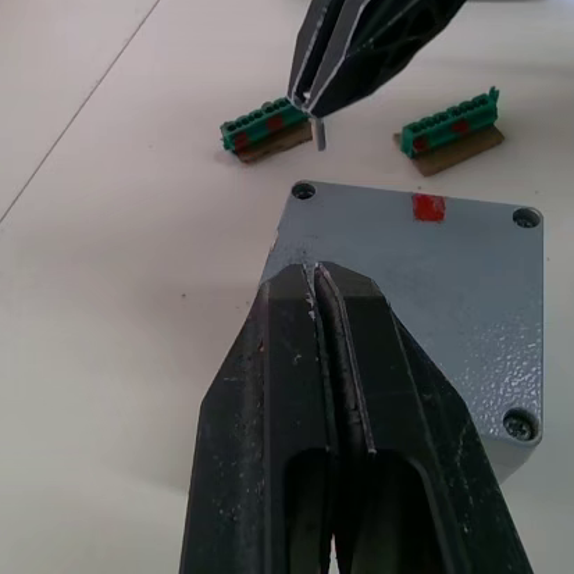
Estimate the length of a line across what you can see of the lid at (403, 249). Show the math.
True span ≈ 8.3 cm
Endpoints: (320, 181), (542, 363)
Span in pixels = √((542 − 320)² + (363 − 181)²) = 287 px
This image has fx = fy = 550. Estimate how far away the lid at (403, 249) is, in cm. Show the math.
Depth = focal length × true span / span in pixels = 550 × 8.3 / 287 = 15.9 cm
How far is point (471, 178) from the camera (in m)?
0.25
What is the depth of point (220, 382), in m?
0.07
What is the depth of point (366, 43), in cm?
13.6
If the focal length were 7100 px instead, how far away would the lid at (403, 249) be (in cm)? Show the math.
Depth = focal length × true span / span in pixels = 7100 × 8.3 / 287 = 205.3 cm
